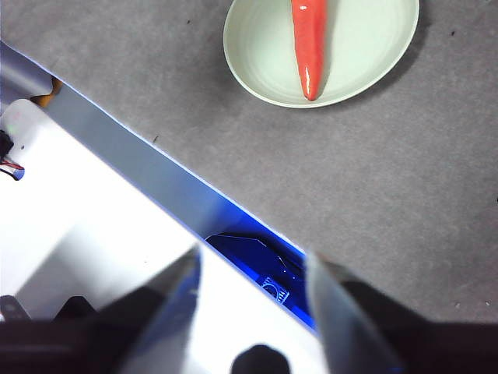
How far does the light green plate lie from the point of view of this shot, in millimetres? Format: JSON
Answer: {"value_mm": 361}
